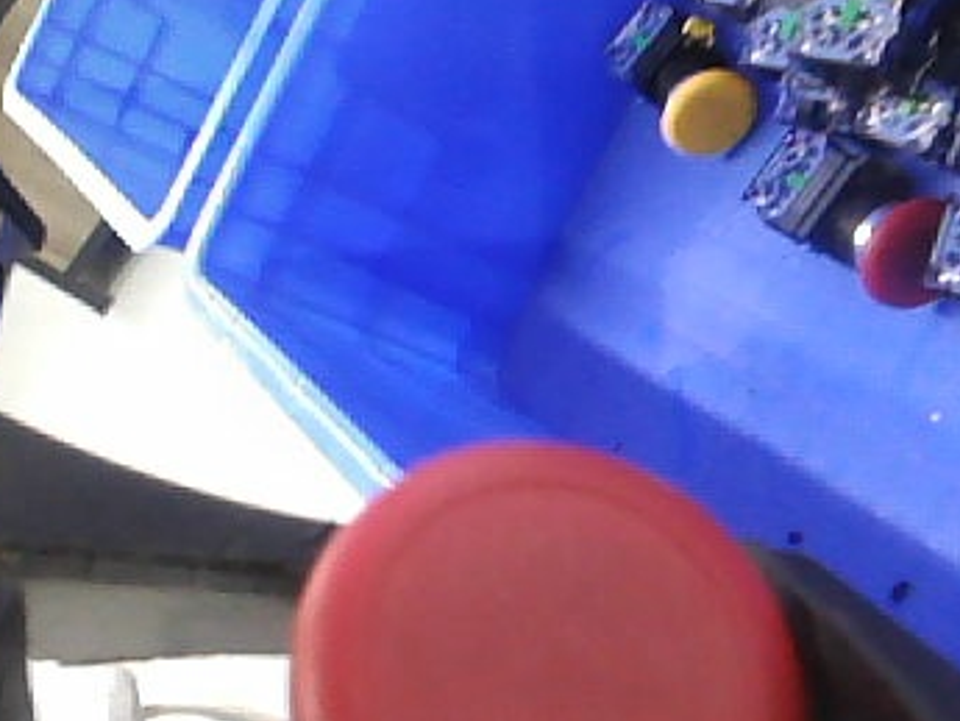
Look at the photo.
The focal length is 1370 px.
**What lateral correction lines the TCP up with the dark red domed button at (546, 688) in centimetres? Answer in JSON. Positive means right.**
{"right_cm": 1.1}

